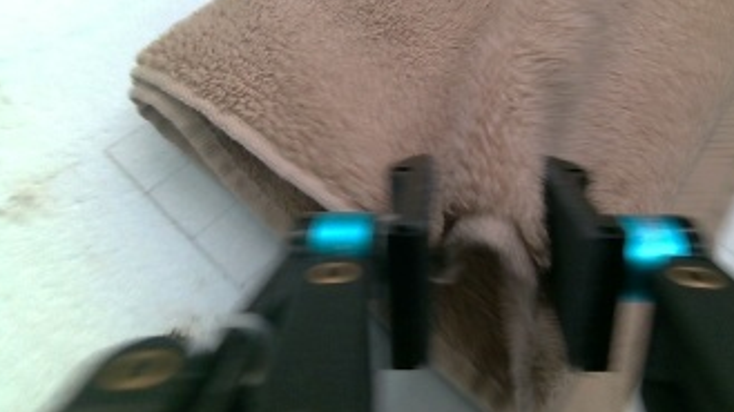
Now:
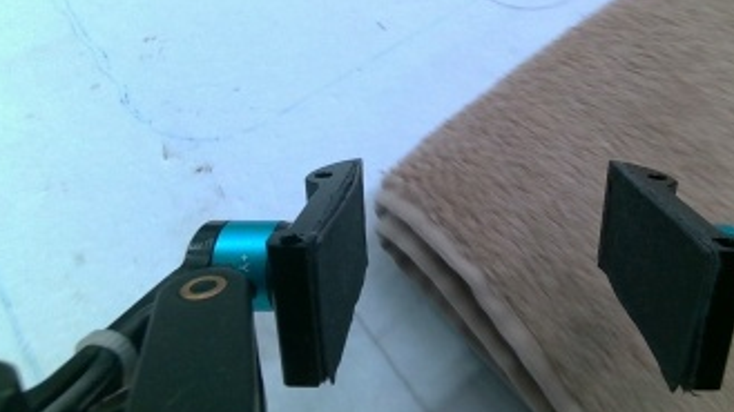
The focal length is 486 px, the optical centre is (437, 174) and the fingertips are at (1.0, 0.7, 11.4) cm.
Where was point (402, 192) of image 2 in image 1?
[151, 63]
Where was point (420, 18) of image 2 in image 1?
out of view
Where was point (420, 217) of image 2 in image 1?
[165, 78]
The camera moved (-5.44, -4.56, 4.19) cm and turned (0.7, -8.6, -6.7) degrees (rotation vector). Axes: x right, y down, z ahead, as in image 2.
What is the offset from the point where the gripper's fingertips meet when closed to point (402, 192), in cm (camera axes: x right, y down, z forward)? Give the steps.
Match in image 1: (151, 63)
Lens distortion: small
Without the rotation = (151, 63) rotated by (-0.7, 8.6, 6.7) degrees = (255, 51)
Disparity in x = 255 - 402 = -147 px
Pixels from centre = 255 - 437 = -182 px
Depth = (focal length * move right - pixels from centre * move ahead) / disparity = (486 * (-5.44) - (-182) * 4.19) / (-147) = (-2643.84 - (-762.58)) / (-147) = -1881.26 / (-147) = 12.8 cm
Right of the camera = (x - centre x) * depth / focal length = (402 - 437) * 12.8 / 486 = -0.9 cm
Down from the camera = (y - centre y) * depth / focal length = (192 - 174) * 12.8 / 486 = 0.5 cm
From the fingertips = (right, down, depth) - fingertips = (-0.9, 0.5, 12.8) - (1.0, 0.7, 11.4) = (-1.9, -0.2, 1.4) cm
Between the fingers? maybe
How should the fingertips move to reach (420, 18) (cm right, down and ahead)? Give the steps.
Match in image 1: out of view, so can't triangulate
Estimated depth: about 19.0 cm
Right of the camera = (x - centre x) * depth / focal length = (420 - 437) * 19.0 / 486 = -0.7 cm
Down from the camera = (y - centre y) * depth / focal length = (18 - 174) * 19.0 / 486 = -6.1 cm
From the fingertips = (right, down, depth) - fingertips = (-0.7, -6.1, 19.0) - (1.0, 0.7, 11.4) = (-1.7, -6.8, 7.6) cm
Between the fingers? no
